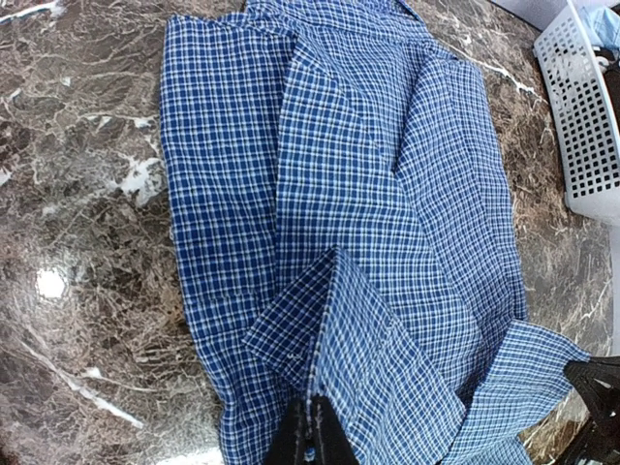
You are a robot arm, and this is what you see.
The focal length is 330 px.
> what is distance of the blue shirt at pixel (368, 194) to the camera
about 20.0 cm
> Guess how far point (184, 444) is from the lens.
about 16.1 cm
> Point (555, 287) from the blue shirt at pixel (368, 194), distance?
about 31.0 cm
